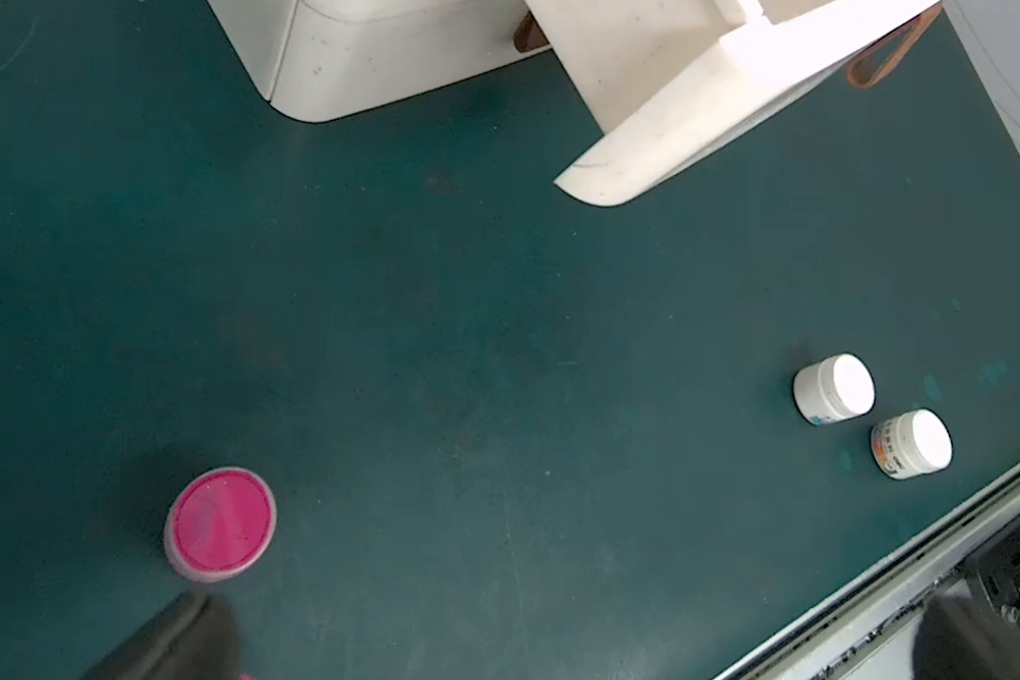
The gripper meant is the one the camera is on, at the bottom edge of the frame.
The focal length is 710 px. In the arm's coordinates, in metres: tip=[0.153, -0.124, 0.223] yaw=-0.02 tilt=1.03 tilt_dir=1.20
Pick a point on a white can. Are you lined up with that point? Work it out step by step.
White can: at (833, 388)
Spot straight below the gripper: (294, 628)
Offset right in the picture ≈ 0.272 m
Offset up in the picture ≈ 0.112 m
Picture right, in the arm's axes = (cos(yaw), sin(yaw)) = (cos(-0.02), sin(-0.02)) = (1.000, -0.020)
Picture up, in the arm's axes = (-sin(yaw), cos(yaw)) = (0.020, 1.000)
Move = offset right × picture right + offset up × picture up = 0.272 × (1.000, -0.020) + 0.112 × (0.020, 1.000) = (0.274, 0.107) m
New position = tip + move = (0.153, -0.124) + (0.274, 0.107) = (0.427, -0.017) m
Length of the move = √(0.274² + 0.107²) = 0.294 m
Lined up (within 0.02 m)? 0.294 ≥ 0.02, so no
